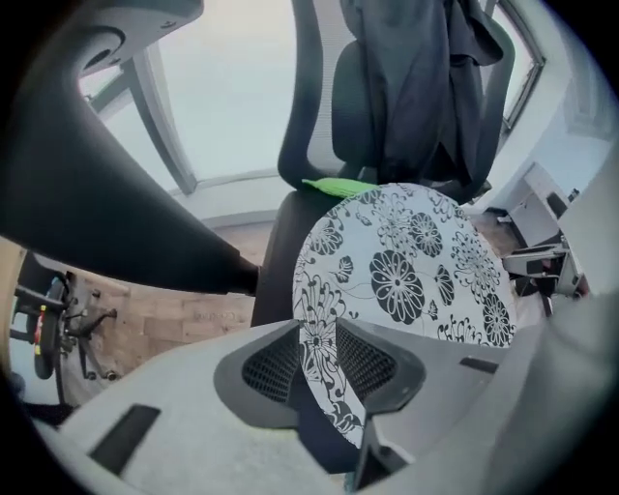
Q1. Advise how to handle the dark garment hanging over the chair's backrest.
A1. Grip a fold of the fabric and lift it gently so that it doesn't snag on the chair.

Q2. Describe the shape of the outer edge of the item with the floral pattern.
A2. Its visible outer edge is curved and rounded.

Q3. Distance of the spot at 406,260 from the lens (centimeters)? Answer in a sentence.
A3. I'd estimate 20.1 centimetres.

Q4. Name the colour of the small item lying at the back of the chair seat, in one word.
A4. Green

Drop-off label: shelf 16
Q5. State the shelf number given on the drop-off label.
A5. Shelf 16

